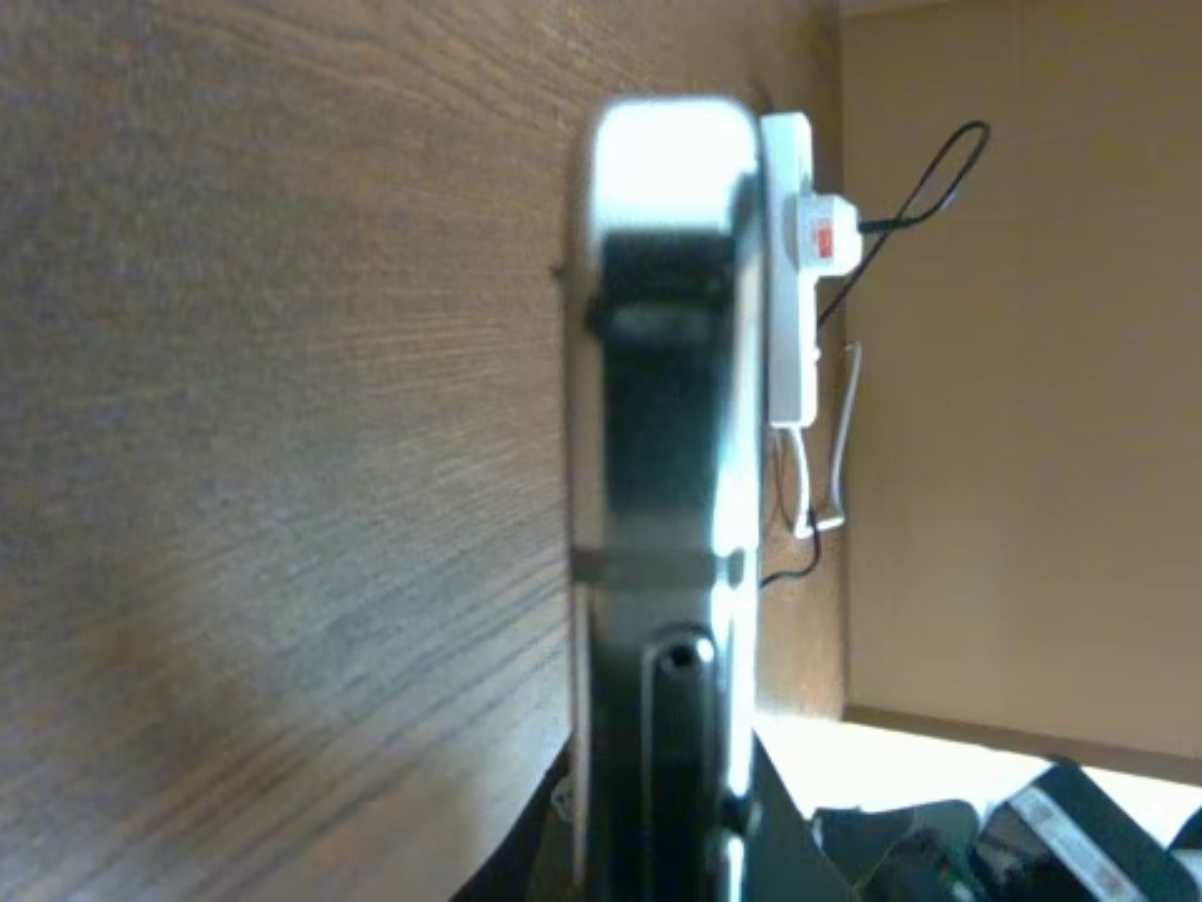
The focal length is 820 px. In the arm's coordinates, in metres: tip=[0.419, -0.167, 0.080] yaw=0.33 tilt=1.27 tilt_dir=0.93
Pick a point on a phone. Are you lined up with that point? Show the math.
Phone: pixel (664, 324)
Spot straight below the gripper: (114, 680)
Error right in the image: about -0.043 m (measured parallel to the ground, though from here the point appears right of the landing spot)
Error up in the image: about 0.037 m
Image right, in the arm's axes = (cos(yaw), sin(yaw)) = (cos(0.33), sin(0.33)) = (0.946, 0.324)
Image up, in the arm's axes = (-sin(yaw), cos(yaw)) = (-0.324, 0.946)
Move = error right * image right + error up * image up = -0.043 * (0.946, 0.324) + 0.037 * (-0.324, 0.946) = (-0.053, 0.021) m
Goal = tip + move = (0.419, -0.167) + (-0.053, 0.021) = (0.366, -0.146) m
Length of the move = sqrt((-0.053)^2 + 0.021^2) = 0.057 m
Lined up (within 0.02 m)? 0.057 >= 0.02, so no
